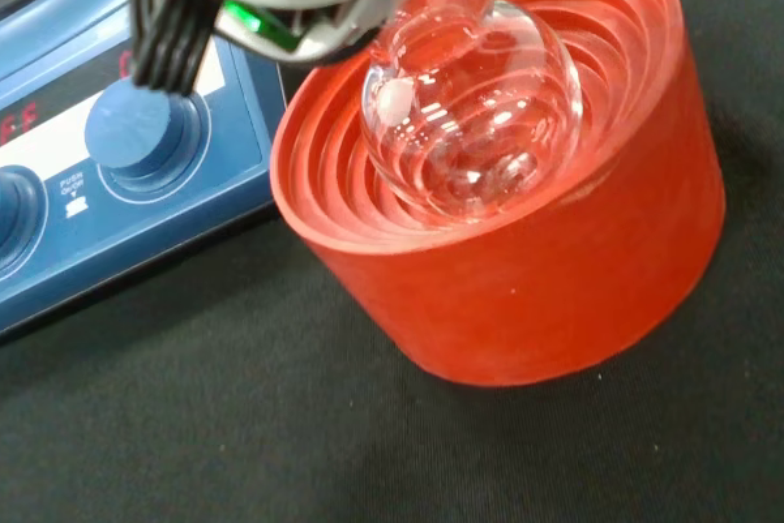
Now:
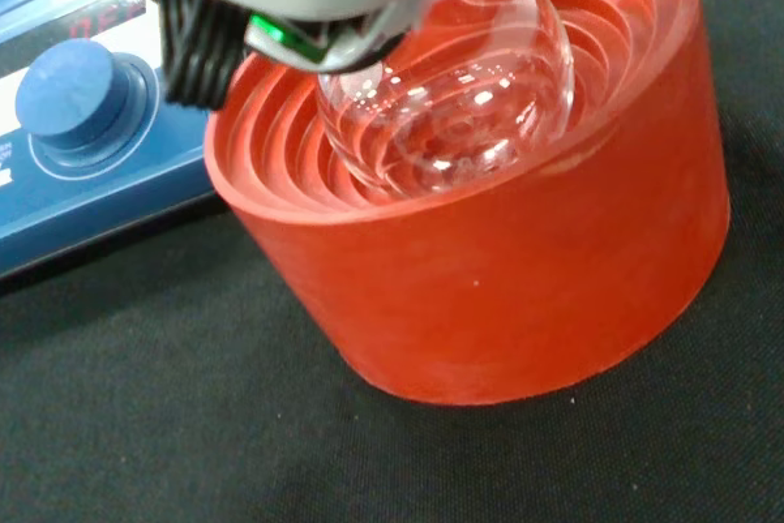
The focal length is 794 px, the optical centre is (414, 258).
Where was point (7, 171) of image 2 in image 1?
[82, 199]
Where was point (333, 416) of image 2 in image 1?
[397, 401]
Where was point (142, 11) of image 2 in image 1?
hidden
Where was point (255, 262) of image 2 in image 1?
[311, 266]
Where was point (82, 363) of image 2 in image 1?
[171, 365]
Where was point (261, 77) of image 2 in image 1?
[309, 109]
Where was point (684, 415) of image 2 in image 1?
[694, 383]
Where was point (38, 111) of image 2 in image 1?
[107, 145]
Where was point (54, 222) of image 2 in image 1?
[130, 243]
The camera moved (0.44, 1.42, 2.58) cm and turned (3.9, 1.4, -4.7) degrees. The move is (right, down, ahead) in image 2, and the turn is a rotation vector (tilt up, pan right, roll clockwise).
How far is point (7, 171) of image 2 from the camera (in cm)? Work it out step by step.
In image 1: (82, 199)
Lens distortion: small
Corrected for the turn = (82, 199) rotated by (-3.9, -1.4, 4.7) degrees = (64, 225)
Parallax in x = 64 - 7 = 57 px
Pixels from centre = 64 - 414 = -350 px
Depth = (focal length · move right - pixels from centre · move ahead) / parallax = (794 · 0.44 - (-350) · 2.58) / 57 = (349.36 - (-903)) / 57 = 1252.36 / 57 = 22.0 cm
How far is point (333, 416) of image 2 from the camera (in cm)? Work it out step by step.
In image 1: (397, 401)
Lens distortion: small
Corrected for the turn = (397, 401) rotated by (-3.9, -1.4, 4.7) degrees = (363, 455)
Parallax in y = 455 - 416 = 39 px
Pixels from centre = 455 - 258 = 197 px
Depth = (focal length · move down - pixels from centre · move ahead) / parallax = (794 · 1.42 - 197 · 2.58) / 39 = (1127.48 - 508.26) / 39 = 619.22 / 39 = 15.9 cm
